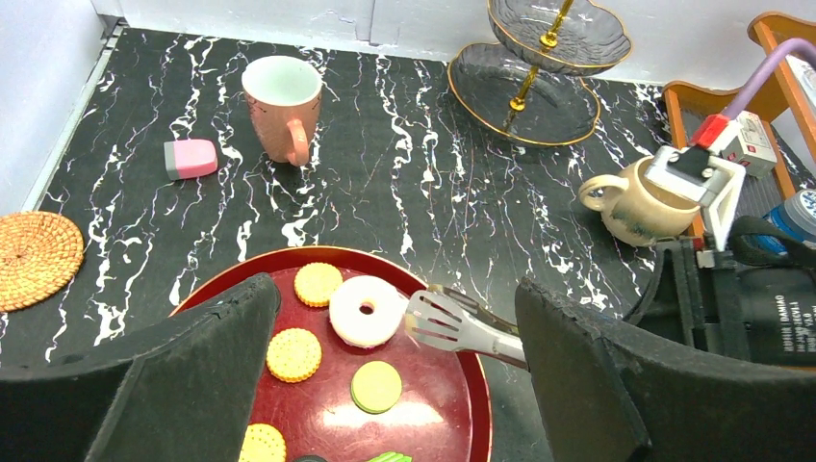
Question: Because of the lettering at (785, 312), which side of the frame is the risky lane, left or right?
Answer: right

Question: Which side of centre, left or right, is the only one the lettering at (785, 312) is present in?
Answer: right

